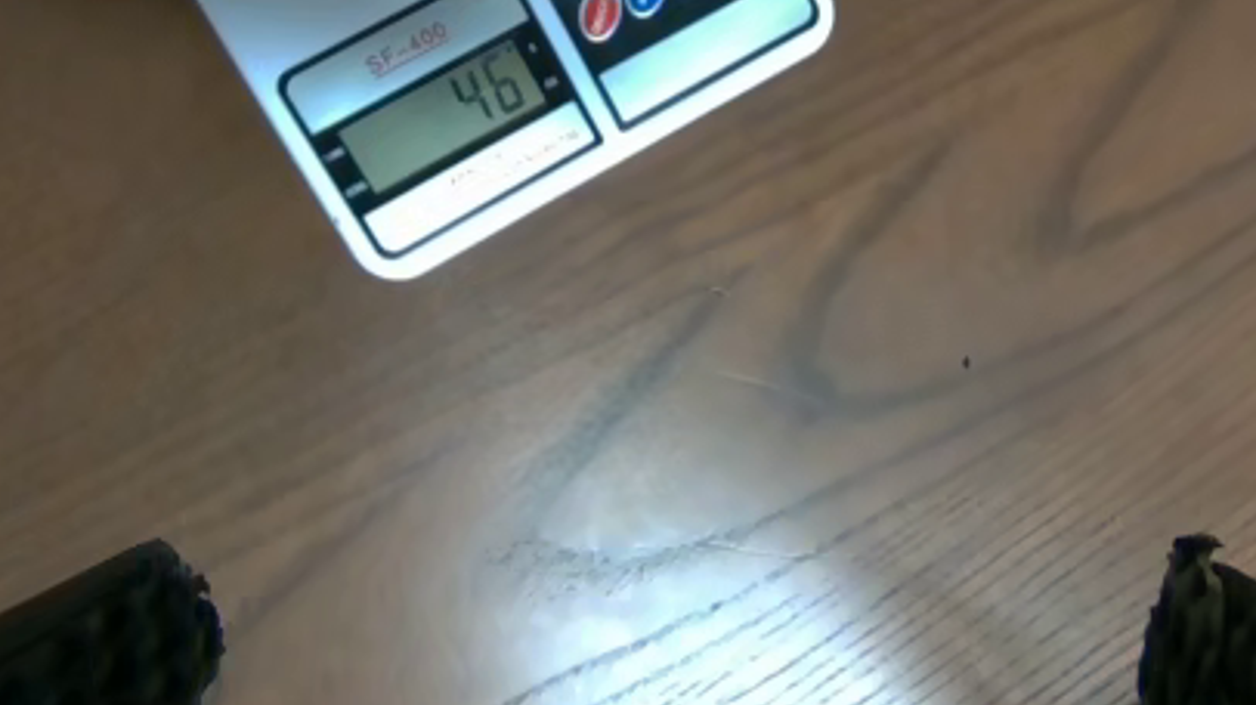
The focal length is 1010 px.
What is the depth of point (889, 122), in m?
0.312
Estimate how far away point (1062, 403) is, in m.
0.325
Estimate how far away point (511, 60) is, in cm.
27.2
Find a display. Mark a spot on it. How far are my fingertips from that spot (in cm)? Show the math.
Where the fingertips would meet: at (679, 619), depth ≈ 9.5 cm
Display: at (484, 94), depth ≈ 27.1 cm
Ahead = object depth − fingertip depth = 27.1 − 9.5 = 17.6 cm
Right of the fingertips ≈ -5.4 cm
Down from the fingertips ≈ -7.9 cm
Distance = √(ahead² + right² + down²) = √(17.6² + (-5.4)² + (-7.9)²) = 20.0 cm
